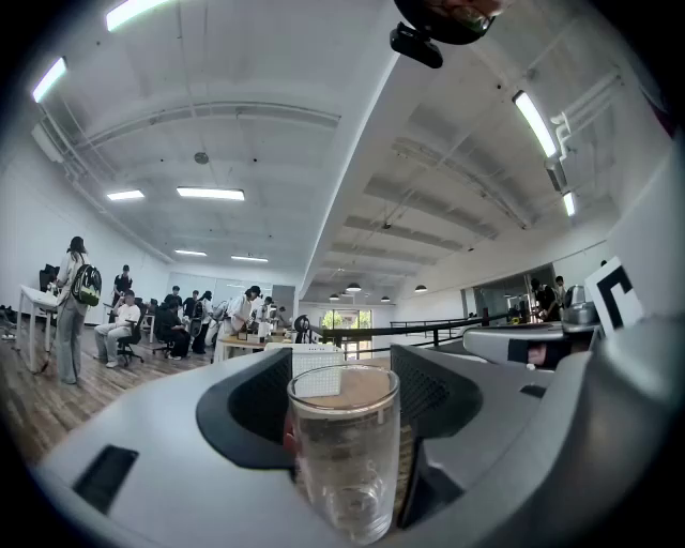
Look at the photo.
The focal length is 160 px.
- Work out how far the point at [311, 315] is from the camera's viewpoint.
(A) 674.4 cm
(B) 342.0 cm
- (A) 674.4 cm
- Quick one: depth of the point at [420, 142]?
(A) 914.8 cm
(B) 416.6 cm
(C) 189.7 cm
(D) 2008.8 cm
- (C) 189.7 cm
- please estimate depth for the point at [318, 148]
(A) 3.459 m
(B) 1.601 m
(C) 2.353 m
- (C) 2.353 m
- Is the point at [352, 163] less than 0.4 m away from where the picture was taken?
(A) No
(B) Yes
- (A) No
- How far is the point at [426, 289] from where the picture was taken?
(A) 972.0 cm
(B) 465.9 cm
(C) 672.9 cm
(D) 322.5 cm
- (C) 672.9 cm
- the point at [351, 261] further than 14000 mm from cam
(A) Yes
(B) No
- (B) No
